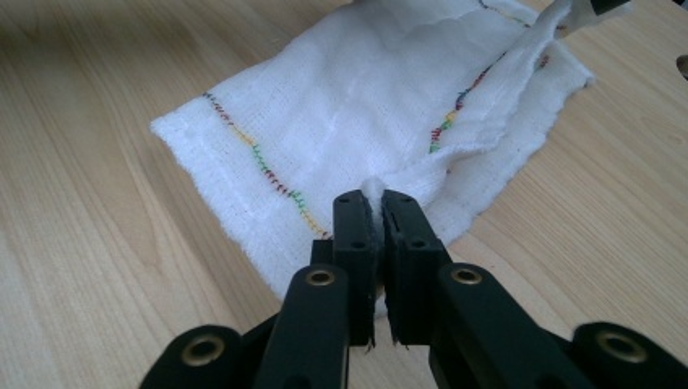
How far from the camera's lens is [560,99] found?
222 millimetres

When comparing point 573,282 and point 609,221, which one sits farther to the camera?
point 609,221

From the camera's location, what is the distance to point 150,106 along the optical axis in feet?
0.559

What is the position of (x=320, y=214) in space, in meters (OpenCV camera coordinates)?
(-0.009, 0.008, 0.143)

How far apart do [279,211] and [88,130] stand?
0.324 feet

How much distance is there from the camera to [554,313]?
156 millimetres

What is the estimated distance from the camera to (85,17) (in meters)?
0.191

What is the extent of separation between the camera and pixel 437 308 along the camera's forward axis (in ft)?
0.232

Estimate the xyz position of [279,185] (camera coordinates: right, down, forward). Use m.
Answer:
(-0.026, -0.004, 0.149)

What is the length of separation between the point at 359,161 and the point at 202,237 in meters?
0.077

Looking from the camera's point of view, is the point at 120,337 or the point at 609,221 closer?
the point at 120,337

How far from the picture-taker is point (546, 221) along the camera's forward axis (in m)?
0.180

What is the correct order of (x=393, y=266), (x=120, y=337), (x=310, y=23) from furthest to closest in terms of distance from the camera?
(x=310, y=23)
(x=120, y=337)
(x=393, y=266)

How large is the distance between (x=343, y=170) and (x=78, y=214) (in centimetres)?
11.0

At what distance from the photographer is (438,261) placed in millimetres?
77

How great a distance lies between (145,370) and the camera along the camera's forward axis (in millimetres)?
120

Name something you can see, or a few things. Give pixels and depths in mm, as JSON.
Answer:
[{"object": "cloth", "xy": [365, 106], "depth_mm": 180}]

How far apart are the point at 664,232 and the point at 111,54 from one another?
1.017 ft
